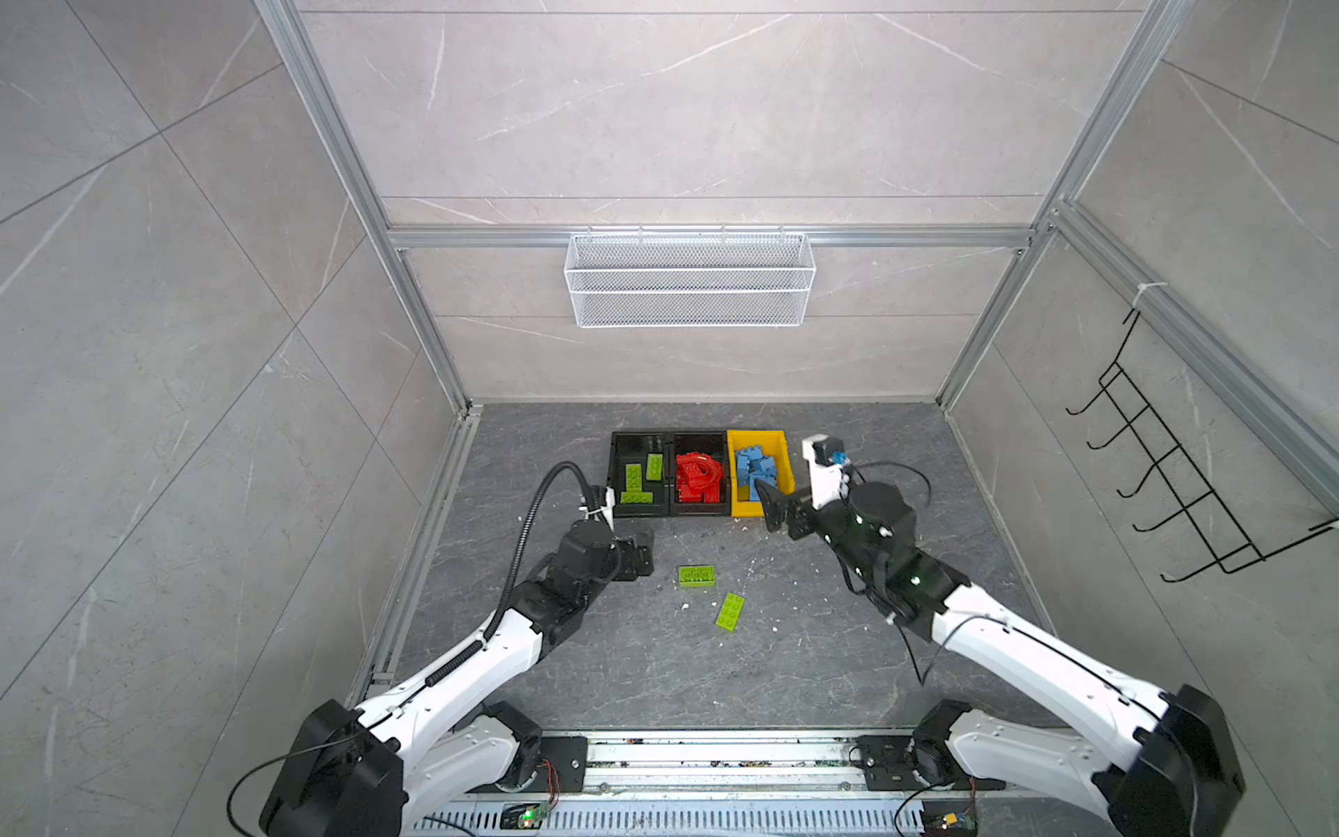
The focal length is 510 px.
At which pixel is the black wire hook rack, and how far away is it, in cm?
(1115, 381), 78.6 cm
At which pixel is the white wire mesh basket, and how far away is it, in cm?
(745, 289), 101.4 cm
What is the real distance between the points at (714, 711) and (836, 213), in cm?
88.0
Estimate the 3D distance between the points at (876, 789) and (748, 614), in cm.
30.5
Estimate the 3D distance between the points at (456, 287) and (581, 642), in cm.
73.2
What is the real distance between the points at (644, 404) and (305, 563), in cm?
72.0
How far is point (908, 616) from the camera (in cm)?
55.7
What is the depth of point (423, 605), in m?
0.92
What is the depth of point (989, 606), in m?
0.53
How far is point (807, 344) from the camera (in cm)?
114.9
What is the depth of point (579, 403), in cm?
123.0
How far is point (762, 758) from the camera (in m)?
0.77
